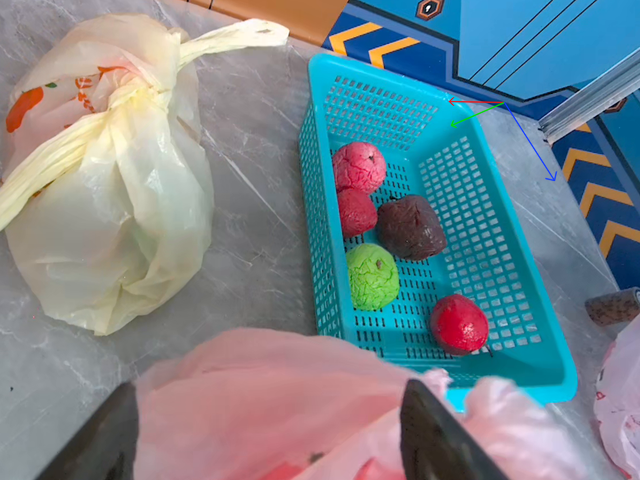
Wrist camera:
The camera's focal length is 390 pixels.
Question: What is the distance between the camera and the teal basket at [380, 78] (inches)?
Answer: 19.1 inches or so.

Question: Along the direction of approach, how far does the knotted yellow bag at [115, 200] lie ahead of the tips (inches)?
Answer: Still 6.8 inches.

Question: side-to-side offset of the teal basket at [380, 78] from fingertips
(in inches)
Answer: Probably 5.3 inches to the right.

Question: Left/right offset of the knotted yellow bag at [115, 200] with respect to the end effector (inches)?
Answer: Close to 4.4 inches to the left.

